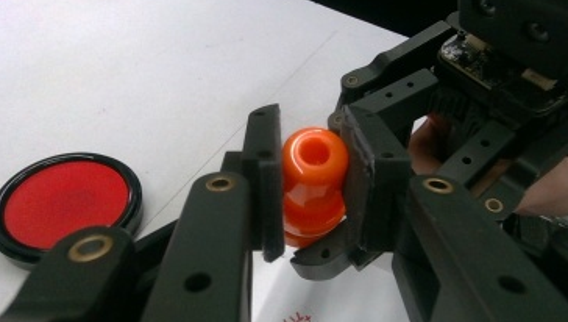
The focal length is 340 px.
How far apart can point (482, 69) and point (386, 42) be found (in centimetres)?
30.9

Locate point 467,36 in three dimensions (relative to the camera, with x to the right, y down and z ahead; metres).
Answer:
(0.075, -0.051, 0.138)

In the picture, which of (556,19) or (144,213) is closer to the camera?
(556,19)

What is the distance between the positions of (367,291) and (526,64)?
13.0 cm

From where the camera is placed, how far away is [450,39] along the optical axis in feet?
0.464

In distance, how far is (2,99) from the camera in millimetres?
229

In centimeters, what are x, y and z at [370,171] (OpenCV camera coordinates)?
(2.0, 0.2, 8.0)

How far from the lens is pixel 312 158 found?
9.7cm

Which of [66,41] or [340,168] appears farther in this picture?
[66,41]

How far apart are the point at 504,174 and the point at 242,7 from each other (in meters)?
0.365

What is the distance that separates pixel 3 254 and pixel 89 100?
12.7cm

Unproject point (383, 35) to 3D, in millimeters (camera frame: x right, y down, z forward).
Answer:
(125, -158, 427)

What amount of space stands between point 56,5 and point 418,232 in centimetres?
38.9

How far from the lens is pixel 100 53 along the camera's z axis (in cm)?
28.6

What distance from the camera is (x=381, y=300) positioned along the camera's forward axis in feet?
0.593

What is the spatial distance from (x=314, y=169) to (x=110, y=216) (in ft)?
0.417

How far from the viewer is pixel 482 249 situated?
2.13 inches

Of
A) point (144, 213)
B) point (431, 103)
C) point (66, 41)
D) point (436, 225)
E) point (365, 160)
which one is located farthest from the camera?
point (66, 41)

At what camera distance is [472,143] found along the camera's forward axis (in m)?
0.121

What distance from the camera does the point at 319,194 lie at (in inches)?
3.80

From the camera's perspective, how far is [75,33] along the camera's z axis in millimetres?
298

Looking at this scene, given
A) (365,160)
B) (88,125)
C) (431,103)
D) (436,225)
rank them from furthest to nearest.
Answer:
(88,125) > (431,103) > (365,160) > (436,225)

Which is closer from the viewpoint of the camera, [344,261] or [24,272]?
[344,261]
